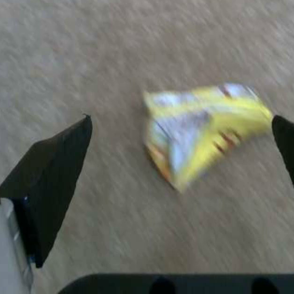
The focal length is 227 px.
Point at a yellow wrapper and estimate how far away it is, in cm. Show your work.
Pixel: (202, 131)
Edge pixels: (148, 152), (244, 86)
Size in the image = sqrt((244 - 148)**2 + (152 - 86)**2) = 116 px
True size ~ 9.6 cm
Distance from the camera = focal length * true size / size in the image = 227 * 9.6 / 116 = 18.8 cm
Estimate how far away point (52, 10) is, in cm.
28.0
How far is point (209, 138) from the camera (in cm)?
18.9
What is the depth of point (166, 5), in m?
0.255
